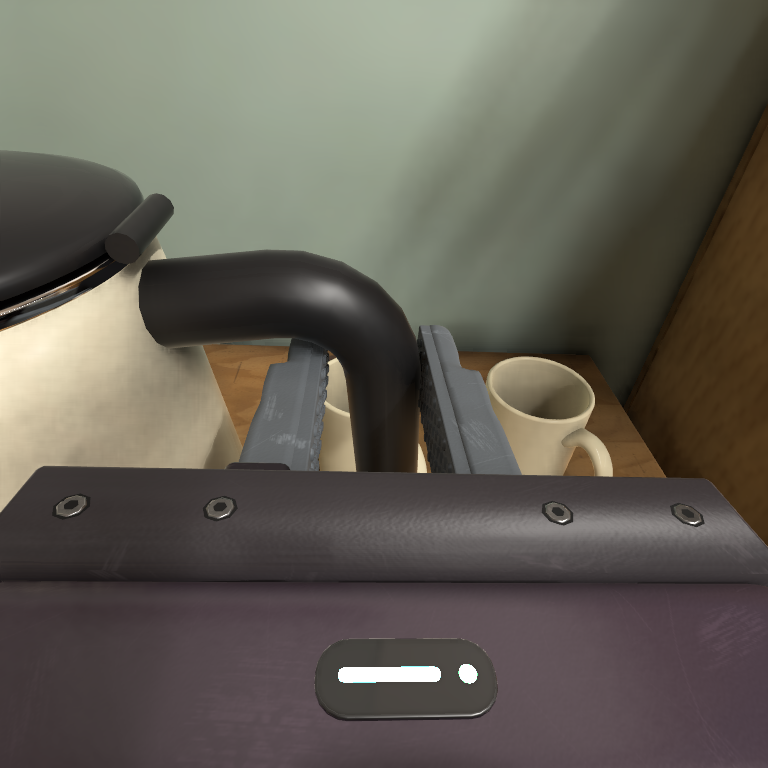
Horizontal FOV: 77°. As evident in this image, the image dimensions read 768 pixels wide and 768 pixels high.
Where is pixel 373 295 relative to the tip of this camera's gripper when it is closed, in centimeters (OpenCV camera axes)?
(0.1, -1.2, -3.5)

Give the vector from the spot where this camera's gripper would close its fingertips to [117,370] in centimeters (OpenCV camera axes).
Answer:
(-5.9, 0.9, -5.0)

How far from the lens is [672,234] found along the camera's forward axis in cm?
48.5

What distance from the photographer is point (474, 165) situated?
0.440 meters

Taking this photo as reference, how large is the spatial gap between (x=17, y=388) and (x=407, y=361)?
0.090 metres

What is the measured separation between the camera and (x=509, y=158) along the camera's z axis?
1.434ft

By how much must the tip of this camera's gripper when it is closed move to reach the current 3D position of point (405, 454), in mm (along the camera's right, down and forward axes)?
(11, 36, -4)

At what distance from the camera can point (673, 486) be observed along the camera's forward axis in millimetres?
80

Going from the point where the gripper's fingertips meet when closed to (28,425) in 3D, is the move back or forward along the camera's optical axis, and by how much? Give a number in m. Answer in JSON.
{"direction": "back", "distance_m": 0.065}

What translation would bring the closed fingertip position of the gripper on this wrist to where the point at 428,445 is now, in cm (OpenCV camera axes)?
(1.6, 2.9, -3.3)

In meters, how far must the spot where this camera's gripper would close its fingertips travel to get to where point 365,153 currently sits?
0.333

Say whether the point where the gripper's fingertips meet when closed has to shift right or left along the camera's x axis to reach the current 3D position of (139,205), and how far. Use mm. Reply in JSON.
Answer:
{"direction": "left", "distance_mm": 57}

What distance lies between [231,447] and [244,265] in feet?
0.254

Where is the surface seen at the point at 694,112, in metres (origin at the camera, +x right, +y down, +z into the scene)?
(0.271, -0.237, 0.417)

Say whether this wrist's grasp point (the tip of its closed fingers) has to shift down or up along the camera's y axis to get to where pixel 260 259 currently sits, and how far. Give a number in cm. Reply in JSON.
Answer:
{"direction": "up", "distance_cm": 2.0}

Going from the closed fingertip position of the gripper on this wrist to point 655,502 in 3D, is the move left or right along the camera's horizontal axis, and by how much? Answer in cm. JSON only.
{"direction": "right", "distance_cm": 4.7}

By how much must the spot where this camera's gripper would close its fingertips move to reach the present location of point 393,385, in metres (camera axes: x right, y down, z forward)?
(0.007, 0.012, -0.024)

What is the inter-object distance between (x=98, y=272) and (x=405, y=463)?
10.4cm

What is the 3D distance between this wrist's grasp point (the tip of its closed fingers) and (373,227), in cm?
34.2

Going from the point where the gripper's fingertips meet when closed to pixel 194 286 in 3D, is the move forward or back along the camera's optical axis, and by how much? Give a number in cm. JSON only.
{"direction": "back", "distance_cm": 4.4}
